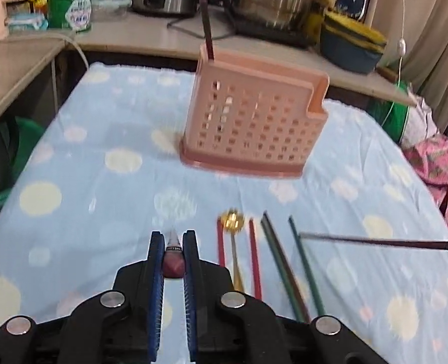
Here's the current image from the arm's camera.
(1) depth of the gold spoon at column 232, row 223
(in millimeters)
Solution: 345 millimeters
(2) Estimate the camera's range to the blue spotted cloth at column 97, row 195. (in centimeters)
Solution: 33.1 centimeters
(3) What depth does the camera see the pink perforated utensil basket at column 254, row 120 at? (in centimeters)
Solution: 37.1 centimeters
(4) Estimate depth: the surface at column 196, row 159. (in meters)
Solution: 0.407 meters
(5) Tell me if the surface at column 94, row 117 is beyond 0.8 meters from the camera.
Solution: No
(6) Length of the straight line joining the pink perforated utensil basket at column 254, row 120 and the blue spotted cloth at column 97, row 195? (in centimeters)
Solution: 20.8 centimeters
